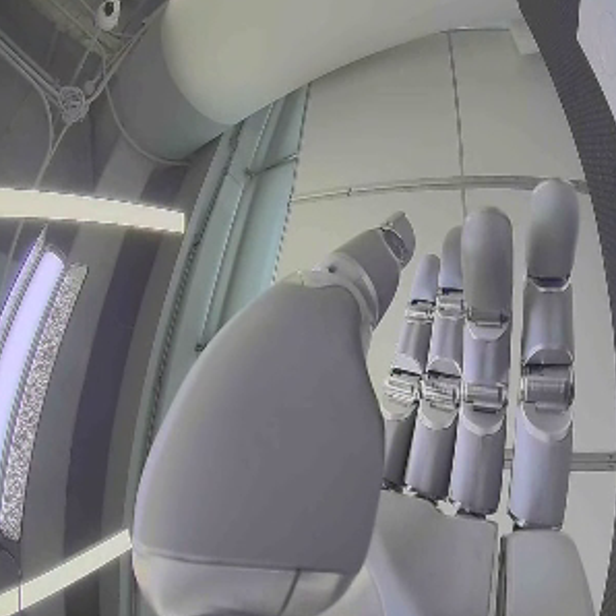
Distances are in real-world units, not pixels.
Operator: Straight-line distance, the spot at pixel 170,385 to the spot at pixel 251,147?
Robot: 5.1 feet
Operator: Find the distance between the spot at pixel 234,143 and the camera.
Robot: 6.6 feet
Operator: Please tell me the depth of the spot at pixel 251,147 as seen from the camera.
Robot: 6.9 feet
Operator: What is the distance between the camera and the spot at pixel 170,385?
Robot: 5.8 feet
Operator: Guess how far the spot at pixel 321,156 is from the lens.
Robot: 4.9 feet
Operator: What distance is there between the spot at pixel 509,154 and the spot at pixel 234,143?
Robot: 6.0 feet
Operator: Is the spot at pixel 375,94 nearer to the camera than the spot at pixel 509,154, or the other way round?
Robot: The spot at pixel 509,154
